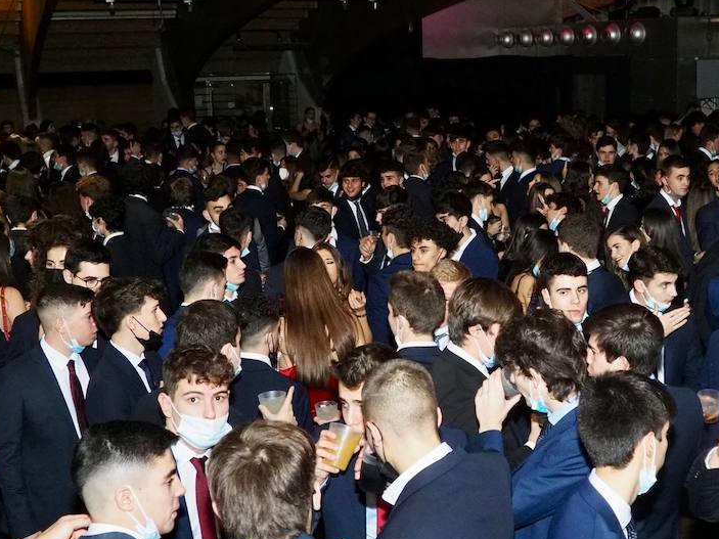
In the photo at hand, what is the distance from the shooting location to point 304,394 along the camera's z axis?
4.39 meters

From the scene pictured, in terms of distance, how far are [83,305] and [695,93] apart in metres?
15.7

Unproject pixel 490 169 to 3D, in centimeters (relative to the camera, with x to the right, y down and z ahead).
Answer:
(125, -96, 1108)

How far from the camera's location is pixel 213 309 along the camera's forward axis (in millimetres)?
4255

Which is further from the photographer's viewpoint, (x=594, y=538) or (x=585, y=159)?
(x=585, y=159)

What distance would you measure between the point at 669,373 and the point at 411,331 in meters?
1.25

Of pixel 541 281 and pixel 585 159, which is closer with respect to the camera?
pixel 541 281

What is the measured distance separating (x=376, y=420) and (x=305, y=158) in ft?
28.8

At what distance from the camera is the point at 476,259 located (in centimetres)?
668

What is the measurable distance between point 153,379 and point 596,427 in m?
2.43

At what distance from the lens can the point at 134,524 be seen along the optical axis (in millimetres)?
2787

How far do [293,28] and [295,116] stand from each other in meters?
1.84

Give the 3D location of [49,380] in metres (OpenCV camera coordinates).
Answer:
(-1.15, 0.42, 4.46)

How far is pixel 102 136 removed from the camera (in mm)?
14015

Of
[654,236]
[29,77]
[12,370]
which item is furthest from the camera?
[29,77]

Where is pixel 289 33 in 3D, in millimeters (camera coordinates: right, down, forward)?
(-1349, -4659, 23289)

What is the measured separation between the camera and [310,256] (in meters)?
5.22

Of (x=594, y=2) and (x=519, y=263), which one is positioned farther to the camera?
(x=594, y=2)

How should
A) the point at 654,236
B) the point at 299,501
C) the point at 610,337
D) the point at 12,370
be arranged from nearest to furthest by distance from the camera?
the point at 299,501, the point at 610,337, the point at 12,370, the point at 654,236

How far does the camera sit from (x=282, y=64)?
24.2 meters

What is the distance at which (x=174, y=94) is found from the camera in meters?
22.0

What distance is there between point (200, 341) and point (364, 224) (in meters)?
5.15

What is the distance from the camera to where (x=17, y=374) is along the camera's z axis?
4.42 metres
